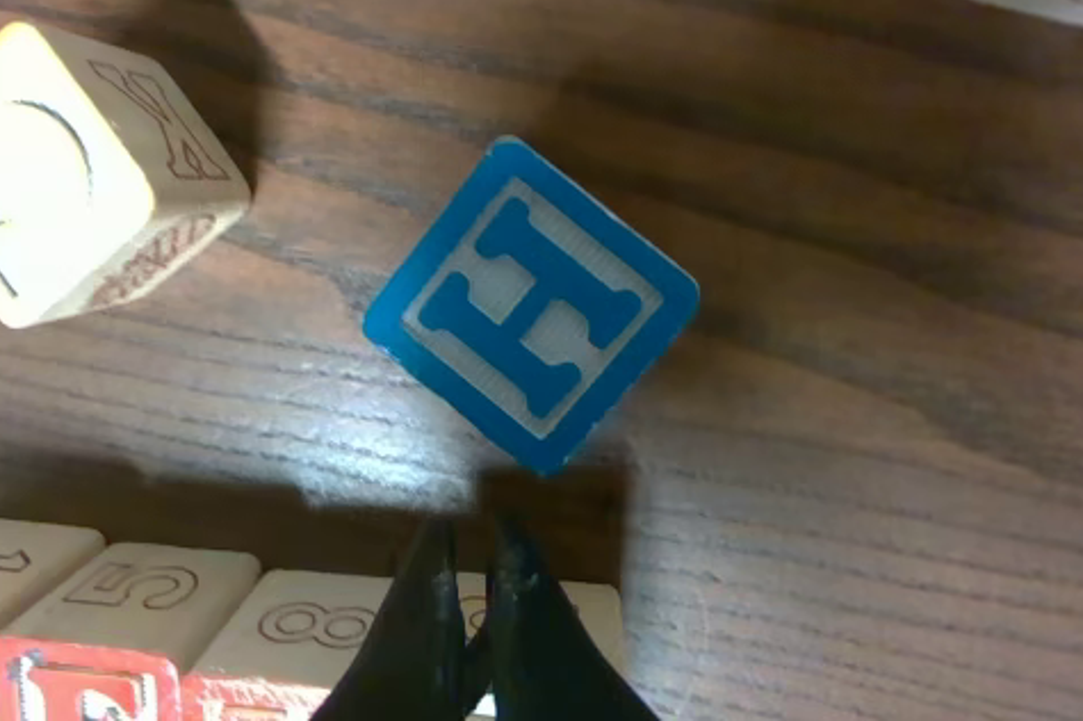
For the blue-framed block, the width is 3.0 cm.
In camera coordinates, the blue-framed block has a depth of 8.7 cm.
